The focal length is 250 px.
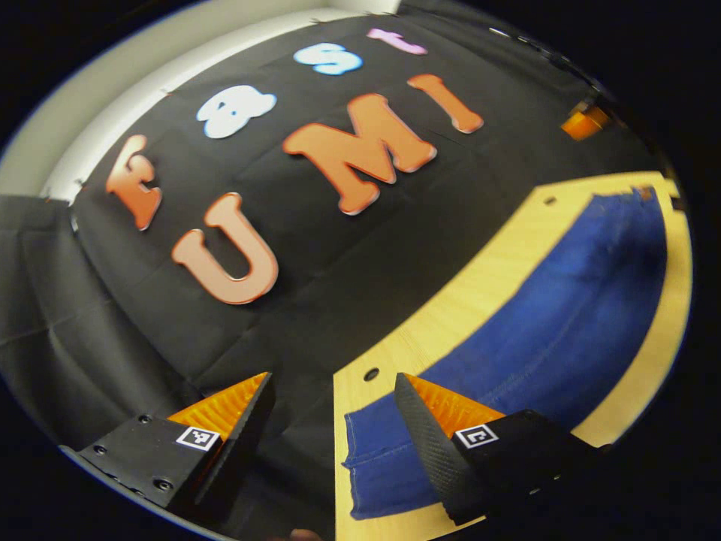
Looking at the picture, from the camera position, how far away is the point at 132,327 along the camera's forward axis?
0.53 m

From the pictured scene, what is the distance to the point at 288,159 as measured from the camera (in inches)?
23.32

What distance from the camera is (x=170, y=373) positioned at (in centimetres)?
56.9

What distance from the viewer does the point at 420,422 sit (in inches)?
3.79

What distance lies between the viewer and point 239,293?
0.61 metres

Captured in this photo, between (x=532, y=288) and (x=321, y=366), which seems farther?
(x=321, y=366)

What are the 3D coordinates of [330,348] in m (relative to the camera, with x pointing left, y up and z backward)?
(0.092, -0.286, -0.736)

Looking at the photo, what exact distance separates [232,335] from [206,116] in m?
0.80

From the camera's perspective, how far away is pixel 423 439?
3.41 inches

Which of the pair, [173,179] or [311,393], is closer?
[173,179]

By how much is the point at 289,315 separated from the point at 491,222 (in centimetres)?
77.9

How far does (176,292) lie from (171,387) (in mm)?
387

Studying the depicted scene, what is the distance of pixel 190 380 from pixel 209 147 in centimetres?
86.9

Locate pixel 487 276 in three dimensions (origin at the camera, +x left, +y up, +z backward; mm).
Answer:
(-426, -19, -728)

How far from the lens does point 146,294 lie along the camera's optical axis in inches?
21.55

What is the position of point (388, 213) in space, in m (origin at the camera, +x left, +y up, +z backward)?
(-0.086, 0.192, -0.688)

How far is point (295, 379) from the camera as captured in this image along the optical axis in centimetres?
71.7

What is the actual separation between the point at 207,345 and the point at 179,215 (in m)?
0.47

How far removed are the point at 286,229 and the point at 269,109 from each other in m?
0.43

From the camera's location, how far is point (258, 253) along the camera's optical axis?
23.65 inches
